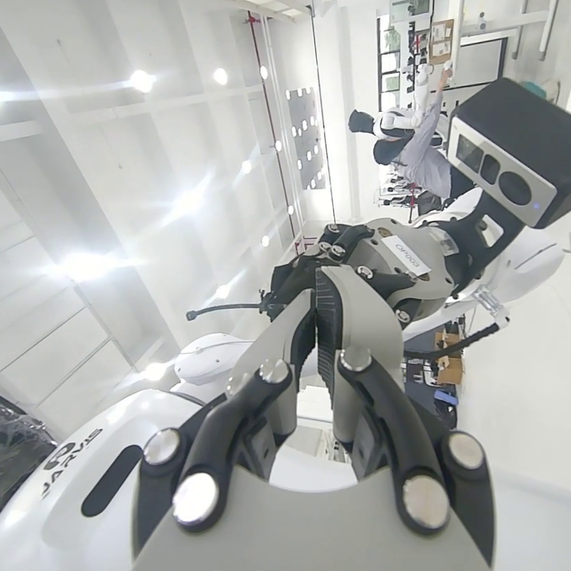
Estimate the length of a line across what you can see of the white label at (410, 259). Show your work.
True span ≈ 3.5 cm
Edge pixels: (388, 236), (424, 274)
Span in pixels = sqrt((424 - 388)^2 + (274 - 236)^2) = 52 px
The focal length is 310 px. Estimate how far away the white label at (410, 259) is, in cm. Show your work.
Depth = focal length * true span / span in pixels = 310 * 3.5 / 52 = 20.9 cm
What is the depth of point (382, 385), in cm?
7.8
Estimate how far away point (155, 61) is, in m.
4.293
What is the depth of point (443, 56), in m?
2.379
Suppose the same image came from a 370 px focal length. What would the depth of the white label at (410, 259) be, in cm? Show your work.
Depth = focal length * true span / span in pixels = 370 * 3.5 / 52 = 24.9 cm
